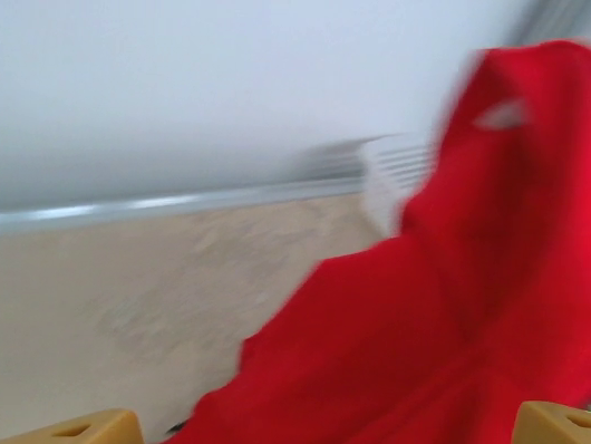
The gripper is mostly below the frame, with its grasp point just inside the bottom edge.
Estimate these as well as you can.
The forward distance from the fingertips along the approach axis to the red cloth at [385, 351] is 10.1 cm.
The lateral offset of the red cloth from the gripper fingertips is 3.0 cm right.
